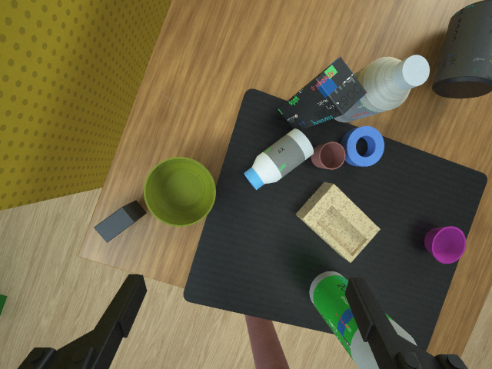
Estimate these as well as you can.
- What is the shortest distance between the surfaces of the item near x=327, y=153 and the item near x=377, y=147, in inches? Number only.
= 0.5
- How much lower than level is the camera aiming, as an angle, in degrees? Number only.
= 81
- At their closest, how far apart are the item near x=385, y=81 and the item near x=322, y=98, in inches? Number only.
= 1.1
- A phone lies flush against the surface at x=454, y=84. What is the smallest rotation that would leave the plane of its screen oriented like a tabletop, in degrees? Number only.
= 90
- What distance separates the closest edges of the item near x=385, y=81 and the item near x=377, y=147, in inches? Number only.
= 0.5
